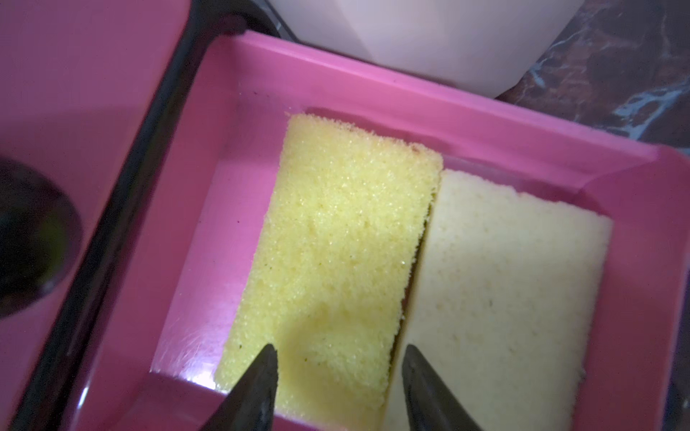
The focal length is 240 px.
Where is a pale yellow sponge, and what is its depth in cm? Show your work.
Pixel: (355, 181)
Endpoints: (255, 253), (404, 295)
Apparent size = √((404 - 255)² + (295 - 253)²) = 155 px
Real size ≈ 6.4 cm
Depth = focal length × real size / apparent size = 240 × 6.4 / 155 = 9.9 cm
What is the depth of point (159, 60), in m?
0.069
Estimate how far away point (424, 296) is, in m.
0.097
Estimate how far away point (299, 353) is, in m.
0.098
